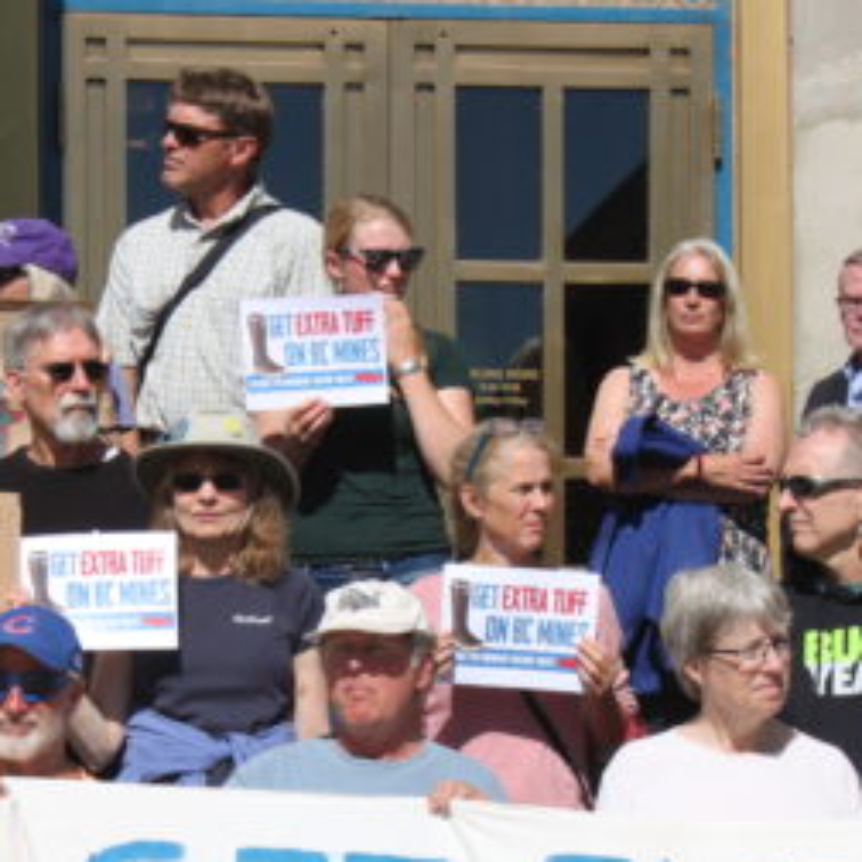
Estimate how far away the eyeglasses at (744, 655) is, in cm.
750.8
